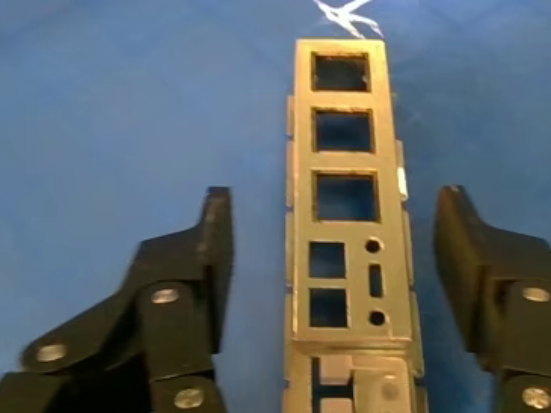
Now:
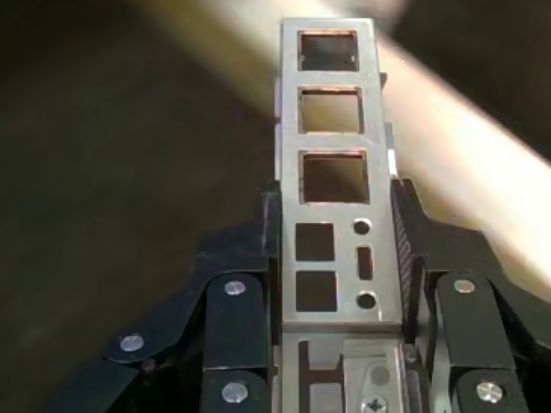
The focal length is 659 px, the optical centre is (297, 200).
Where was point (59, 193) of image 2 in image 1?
out of view
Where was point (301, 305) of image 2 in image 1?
moved
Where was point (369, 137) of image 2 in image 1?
moved
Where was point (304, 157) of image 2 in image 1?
moved
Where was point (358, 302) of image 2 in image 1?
moved
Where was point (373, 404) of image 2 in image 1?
moved
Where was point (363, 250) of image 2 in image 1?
moved
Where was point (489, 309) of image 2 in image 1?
on the gripper
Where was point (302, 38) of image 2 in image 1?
moved
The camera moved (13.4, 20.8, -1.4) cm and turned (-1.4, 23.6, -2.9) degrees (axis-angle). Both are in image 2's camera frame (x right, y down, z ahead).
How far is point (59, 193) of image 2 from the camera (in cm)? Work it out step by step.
Same point in image 1: out of view, so can't triangulate
Depth by eye ≈ 33.7 cm
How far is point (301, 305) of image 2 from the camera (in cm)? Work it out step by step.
Same point in image 1: it moved, so can't triangulate
Depth by eye ≈ 14.4 cm
